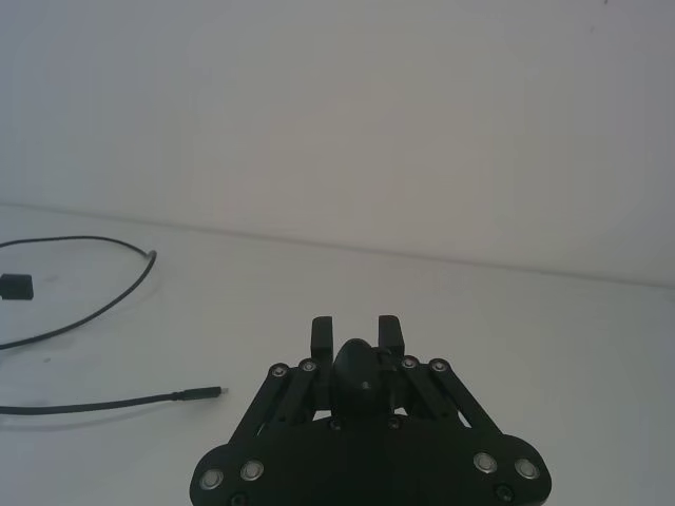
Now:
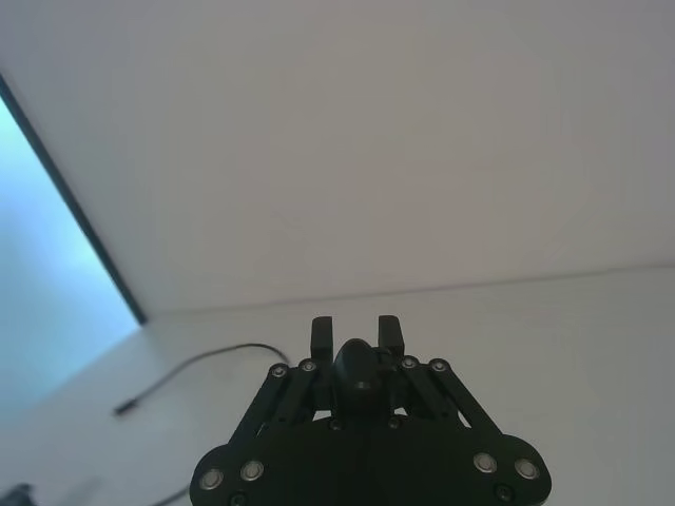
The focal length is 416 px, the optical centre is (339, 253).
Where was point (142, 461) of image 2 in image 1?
out of view
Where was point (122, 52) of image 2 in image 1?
out of view
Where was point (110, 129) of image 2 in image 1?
out of view
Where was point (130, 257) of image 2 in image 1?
out of view
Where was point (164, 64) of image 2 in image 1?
out of view
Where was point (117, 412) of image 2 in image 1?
out of view
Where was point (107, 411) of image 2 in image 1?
out of view
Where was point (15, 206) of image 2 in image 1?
out of view
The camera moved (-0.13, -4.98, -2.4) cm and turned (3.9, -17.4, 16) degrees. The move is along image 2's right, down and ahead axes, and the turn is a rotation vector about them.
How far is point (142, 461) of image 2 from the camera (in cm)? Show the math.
Match in image 1: out of view, so can't triangulate
Depth by eye ≈ 48.3 cm
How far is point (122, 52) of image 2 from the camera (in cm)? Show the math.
Match in image 1: out of view, so can't triangulate
Depth by eye ≈ 67.9 cm
